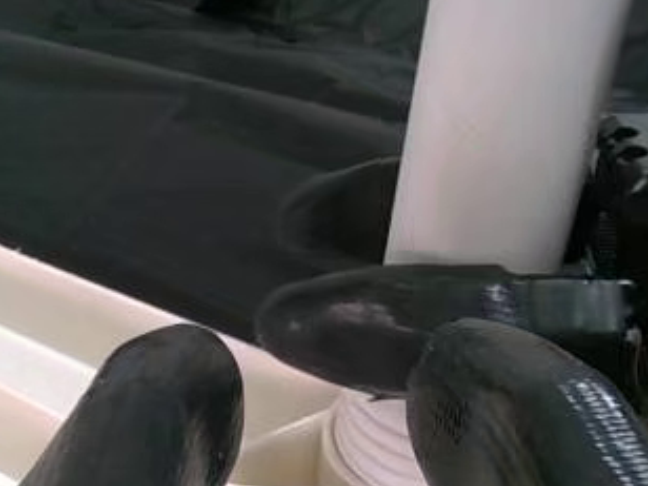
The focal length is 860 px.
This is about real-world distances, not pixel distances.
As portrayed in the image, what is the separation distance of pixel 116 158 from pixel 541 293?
0.929 feet

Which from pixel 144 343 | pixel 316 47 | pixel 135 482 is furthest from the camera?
pixel 316 47

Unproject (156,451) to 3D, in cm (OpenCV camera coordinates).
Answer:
(-1.4, 1.7, 6.7)

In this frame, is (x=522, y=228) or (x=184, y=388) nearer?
(x=184, y=388)

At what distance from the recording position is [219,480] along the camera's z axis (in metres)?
0.084

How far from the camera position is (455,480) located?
0.274ft

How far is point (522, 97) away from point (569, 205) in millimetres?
27

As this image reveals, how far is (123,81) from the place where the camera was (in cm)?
48.2

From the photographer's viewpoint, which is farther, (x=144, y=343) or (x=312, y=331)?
(x=312, y=331)

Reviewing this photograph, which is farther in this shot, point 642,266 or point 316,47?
point 316,47

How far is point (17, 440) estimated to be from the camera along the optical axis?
0.226 m

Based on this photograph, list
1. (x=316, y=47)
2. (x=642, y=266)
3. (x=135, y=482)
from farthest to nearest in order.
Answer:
(x=316, y=47), (x=642, y=266), (x=135, y=482)

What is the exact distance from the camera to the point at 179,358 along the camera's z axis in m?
0.084

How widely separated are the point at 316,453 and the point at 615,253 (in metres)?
0.087

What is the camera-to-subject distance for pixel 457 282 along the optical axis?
0.166 m

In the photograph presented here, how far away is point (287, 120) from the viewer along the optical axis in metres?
0.450

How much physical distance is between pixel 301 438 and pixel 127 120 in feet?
0.881

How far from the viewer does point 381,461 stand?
0.192m

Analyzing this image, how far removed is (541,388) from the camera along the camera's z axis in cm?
7.5

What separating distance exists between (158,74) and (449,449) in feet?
1.432

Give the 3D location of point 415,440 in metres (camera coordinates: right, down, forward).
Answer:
(0.011, 0.023, 0.099)

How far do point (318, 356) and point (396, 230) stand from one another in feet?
0.145

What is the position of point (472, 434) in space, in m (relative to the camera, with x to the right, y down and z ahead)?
(0.014, 0.018, 0.080)
